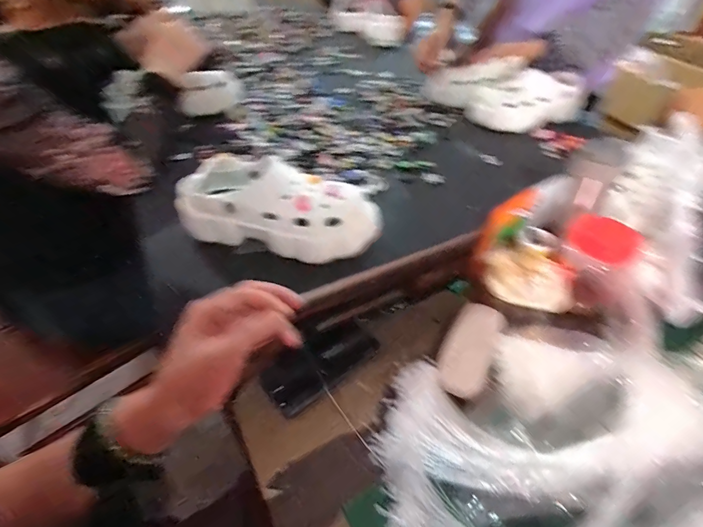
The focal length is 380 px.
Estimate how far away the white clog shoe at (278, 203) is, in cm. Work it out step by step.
Edge pixels: (175, 186), (382, 229)
Real size across the line of sight ≈ 29.9 cm
Size in the image = √((382 − 175)² + (229 − 186)²) = 211 px
Distance from the camera = focal length × real size / size in the image = 380 × 29.9 / 211 = 53.8 cm
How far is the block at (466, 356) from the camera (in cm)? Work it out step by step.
Edge pixels: (484, 304), (453, 395)
Real size across the line of sight ≈ 13.2 cm
Size in the image = √((484 − 453)² + (395 − 304)²) = 96 px
Distance from the camera = focal length × real size / size in the image = 380 × 13.2 / 96 = 52.2 cm
